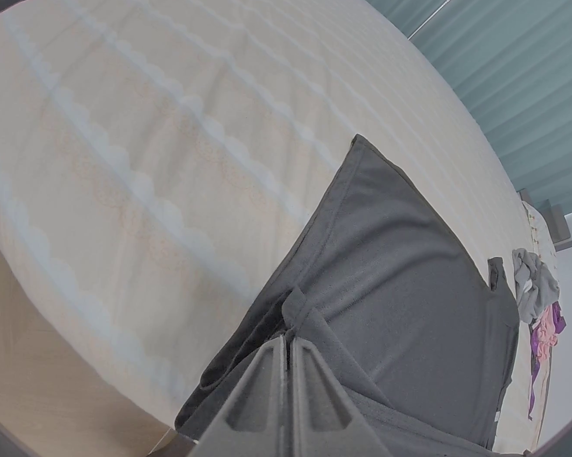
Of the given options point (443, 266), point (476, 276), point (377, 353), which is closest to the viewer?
point (377, 353)

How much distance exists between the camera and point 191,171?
0.155 metres

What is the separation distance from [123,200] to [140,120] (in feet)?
0.225

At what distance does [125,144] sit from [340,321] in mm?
210

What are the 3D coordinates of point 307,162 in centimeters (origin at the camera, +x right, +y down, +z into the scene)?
(2.0, -6.4, 21.0)

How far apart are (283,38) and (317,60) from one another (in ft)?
0.204

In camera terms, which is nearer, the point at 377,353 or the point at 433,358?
the point at 377,353

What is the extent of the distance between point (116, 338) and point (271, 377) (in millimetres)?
103

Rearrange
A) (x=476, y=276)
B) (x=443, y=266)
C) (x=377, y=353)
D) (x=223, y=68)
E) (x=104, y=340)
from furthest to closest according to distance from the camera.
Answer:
(x=476, y=276)
(x=443, y=266)
(x=223, y=68)
(x=377, y=353)
(x=104, y=340)

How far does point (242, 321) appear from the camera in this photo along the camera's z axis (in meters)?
0.140

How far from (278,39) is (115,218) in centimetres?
31.8

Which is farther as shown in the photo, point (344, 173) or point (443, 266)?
point (443, 266)

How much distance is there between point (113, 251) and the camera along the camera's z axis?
0.383ft

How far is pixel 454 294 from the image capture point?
259 mm

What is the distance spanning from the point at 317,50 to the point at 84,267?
1.320 ft

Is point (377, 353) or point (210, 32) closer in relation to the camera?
point (377, 353)

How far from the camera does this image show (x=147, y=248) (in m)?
0.127

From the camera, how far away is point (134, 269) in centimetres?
12.0

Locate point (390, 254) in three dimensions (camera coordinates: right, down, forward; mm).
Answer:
(106, 27, 217)

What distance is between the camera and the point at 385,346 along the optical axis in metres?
0.180

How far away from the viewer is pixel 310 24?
1.106 feet

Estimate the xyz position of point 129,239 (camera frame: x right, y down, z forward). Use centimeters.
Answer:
(-9.7, 0.7, 12.3)

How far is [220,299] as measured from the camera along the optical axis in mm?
139
